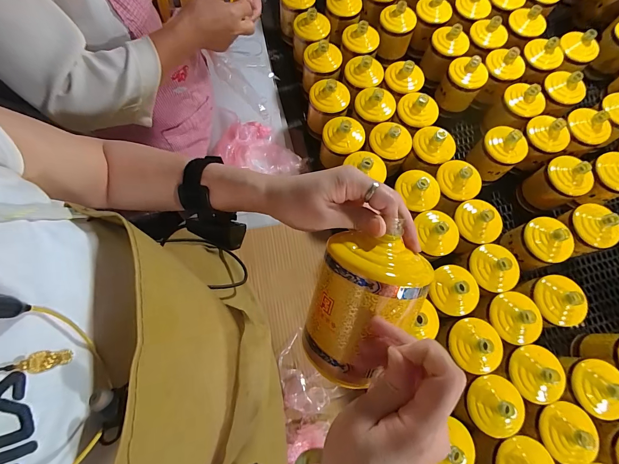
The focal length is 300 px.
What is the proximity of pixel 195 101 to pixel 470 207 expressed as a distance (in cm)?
64.1

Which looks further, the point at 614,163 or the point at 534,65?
the point at 534,65

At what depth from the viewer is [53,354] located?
163 mm

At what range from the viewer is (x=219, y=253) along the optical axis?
0.50 m

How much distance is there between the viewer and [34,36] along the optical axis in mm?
369

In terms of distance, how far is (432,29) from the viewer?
863 mm

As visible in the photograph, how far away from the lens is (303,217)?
270mm

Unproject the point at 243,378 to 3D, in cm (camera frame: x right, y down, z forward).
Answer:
(-8.1, 17.8, 37.1)

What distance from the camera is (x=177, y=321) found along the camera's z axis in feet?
0.66

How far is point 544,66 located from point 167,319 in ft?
3.48

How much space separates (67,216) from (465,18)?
1.06 metres

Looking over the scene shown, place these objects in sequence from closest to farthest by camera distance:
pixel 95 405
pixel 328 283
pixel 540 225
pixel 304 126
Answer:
pixel 95 405 < pixel 328 283 < pixel 540 225 < pixel 304 126

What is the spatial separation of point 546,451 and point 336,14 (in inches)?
42.29

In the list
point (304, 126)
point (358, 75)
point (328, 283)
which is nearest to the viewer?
point (328, 283)

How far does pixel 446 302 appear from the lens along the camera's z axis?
591mm

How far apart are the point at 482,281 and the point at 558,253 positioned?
170 mm

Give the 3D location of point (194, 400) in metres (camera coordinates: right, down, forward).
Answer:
(-0.077, 0.114, 0.205)

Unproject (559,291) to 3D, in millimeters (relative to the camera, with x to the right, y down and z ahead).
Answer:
(484, 116, 590)

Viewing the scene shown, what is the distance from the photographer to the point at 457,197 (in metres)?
0.67

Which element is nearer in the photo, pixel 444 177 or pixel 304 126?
pixel 444 177

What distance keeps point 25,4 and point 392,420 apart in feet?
1.92

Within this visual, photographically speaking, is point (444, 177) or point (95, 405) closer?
point (95, 405)

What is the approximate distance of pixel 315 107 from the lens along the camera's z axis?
73.1 centimetres
